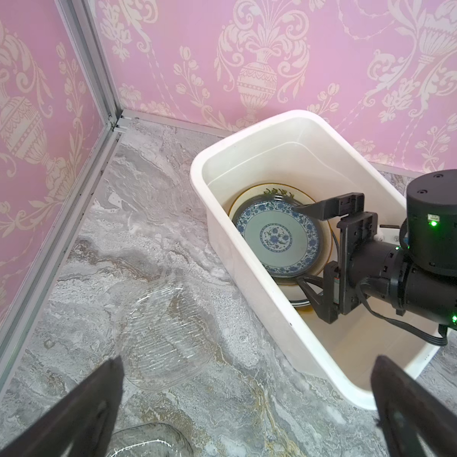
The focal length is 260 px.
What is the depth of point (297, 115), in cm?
39.6
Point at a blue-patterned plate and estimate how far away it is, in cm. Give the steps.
Location: (282, 234)
Edges: (255, 196), (309, 268)
Size in pixels = √((309 - 255)² + (268 - 196)²) = 90 px
Physical size ≈ 14.5 cm
Depth = focal length × physical size / size in pixels = 260 × 14.5 / 90 = 41.9 cm
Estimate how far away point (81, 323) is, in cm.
38.4
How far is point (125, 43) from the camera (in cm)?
49.1
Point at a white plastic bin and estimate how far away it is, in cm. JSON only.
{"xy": [292, 149], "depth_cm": 43.9}
